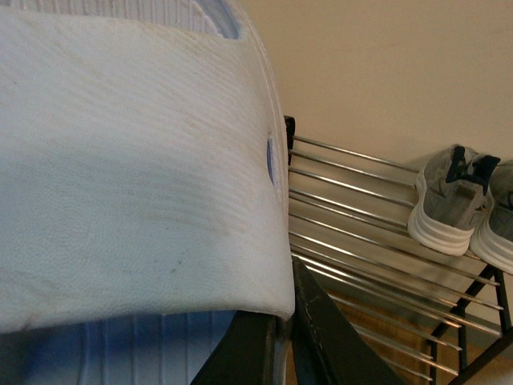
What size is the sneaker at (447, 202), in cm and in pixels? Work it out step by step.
Actual size ≈ 14.7 cm
Opposite edges: (433, 248), (466, 148)
Size in pixels = sqrt((466 - 433)^2 + (248 - 148)^2) = 105 px
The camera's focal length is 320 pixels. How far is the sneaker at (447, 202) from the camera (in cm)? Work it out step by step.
Distance = focal length * actual size / size in pixels = 320 * 14.7 / 105 = 44.8 cm
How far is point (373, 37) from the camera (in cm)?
45.0
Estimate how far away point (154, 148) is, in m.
0.07
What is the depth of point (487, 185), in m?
0.40
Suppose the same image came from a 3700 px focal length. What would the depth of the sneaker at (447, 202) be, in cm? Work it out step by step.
Distance = focal length * actual size / size in pixels = 3700 * 14.7 / 105 = 518.0 cm
